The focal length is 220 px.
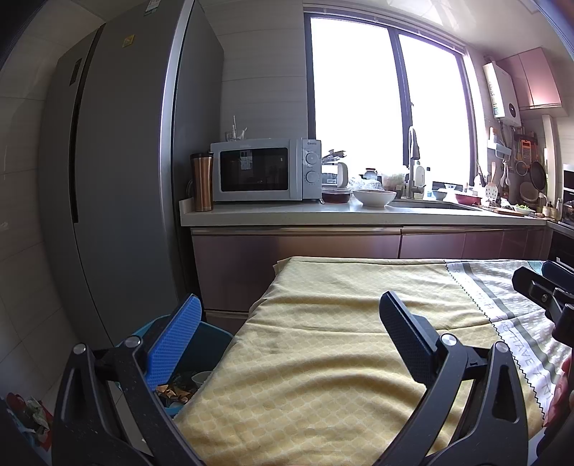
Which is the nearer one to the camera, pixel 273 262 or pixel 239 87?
pixel 273 262

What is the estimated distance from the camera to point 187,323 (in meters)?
0.091

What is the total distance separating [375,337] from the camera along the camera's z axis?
0.251 metres

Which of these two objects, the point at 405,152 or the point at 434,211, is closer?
the point at 434,211

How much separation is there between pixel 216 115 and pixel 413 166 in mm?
1169

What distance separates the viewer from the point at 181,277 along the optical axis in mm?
696

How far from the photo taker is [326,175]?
3.867ft

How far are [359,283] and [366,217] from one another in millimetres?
347

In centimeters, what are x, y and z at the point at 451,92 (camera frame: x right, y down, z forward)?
(132.9, -114.3, 115.9)

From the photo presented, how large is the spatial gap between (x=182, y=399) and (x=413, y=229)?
0.829 meters

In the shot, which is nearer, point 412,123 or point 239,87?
point 239,87

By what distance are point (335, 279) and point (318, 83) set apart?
4.342 feet

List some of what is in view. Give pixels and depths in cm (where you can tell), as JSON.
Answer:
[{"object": "yellow patterned tablecloth", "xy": [323, 358], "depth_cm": 21.7}, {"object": "cabinets", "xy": [298, 247], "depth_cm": 71.1}, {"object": "window", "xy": [387, 118]}]

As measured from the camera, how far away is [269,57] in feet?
3.380

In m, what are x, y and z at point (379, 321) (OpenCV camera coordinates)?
(0.132, 0.132, 0.286)

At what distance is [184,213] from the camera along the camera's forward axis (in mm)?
679

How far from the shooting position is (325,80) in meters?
1.191

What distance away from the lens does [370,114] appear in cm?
124.3
